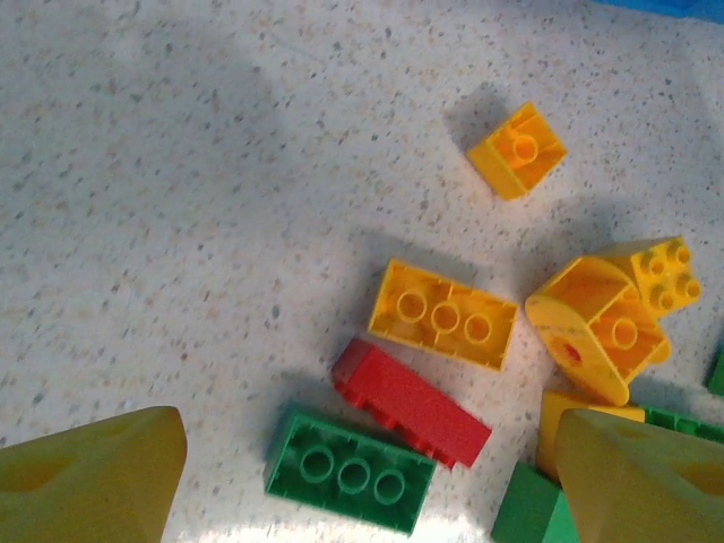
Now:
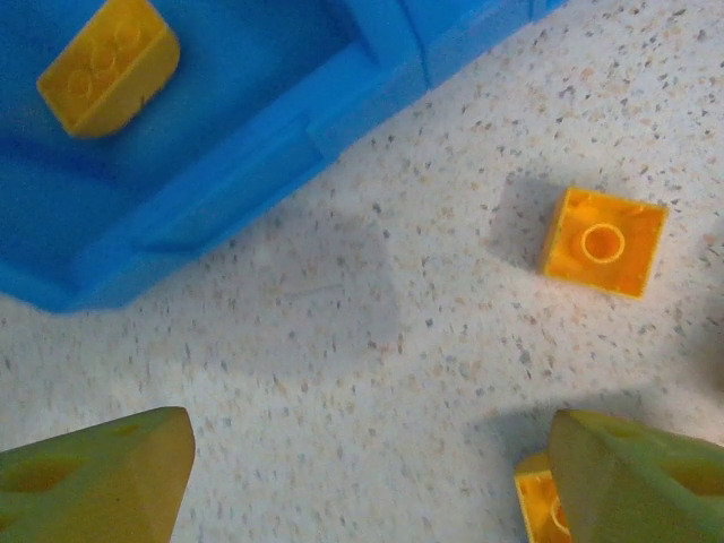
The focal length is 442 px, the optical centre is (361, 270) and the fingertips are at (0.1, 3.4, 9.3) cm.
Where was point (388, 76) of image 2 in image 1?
out of view
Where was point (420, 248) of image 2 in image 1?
[400, 83]
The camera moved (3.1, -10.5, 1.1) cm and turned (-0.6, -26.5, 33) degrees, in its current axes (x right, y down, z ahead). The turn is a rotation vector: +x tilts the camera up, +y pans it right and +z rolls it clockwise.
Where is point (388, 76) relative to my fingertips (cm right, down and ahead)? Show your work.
Same point in image 1: out of view, so can't triangulate
Depth by eye ~ 13.1 cm
Right of the camera = (x - centre x) * depth / focal length = (388 - 361) * 13.1 / 442 = 0.8 cm
Down from the camera = (y - centre y) * depth / focal length = (76 - 270) * 13.1 / 442 = -5.7 cm
From the fingertips = (right, down, depth) - fingertips = (0.8, -5.7, 13.1) - (0.1, 3.4, 9.3) = (0.7, -9.1, 3.8) cm
Between the fingers? no
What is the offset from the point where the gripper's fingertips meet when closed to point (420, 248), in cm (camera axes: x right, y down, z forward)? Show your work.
Same point in image 1: (400, 83)
Lens distortion: small
Without the rotation = (400, 83) rotated by (0.6, 26.5, -33) degrees = (488, 8)
Disparity in y = 8 - 248 = -240 px
Pixels from centre = 8 - 270 = -262 px
Depth = (focal length * move down - pixels from centre * move ahead) / disparity = (442 * (-10.5) - (-262) * 1.1) / (-240) = (-4641 - (-288.2)) / (-240) = -4352.8 / (-240) = 18.1 cm
Right of the camera = (x - centre x) * depth / focal length = (420 - 361) * 18.1 / 442 = 2.4 cm
Down from the camera = (y - centre y) * depth / focal length = (248 - 270) * 18.1 / 442 = -0.9 cm
From the fingertips = (right, down, depth) - fingertips = (2.4, -0.9, 18.1) - (0.1, 3.4, 9.3) = (2.3, -4.3, 8.8) cm
Between the fingers? no
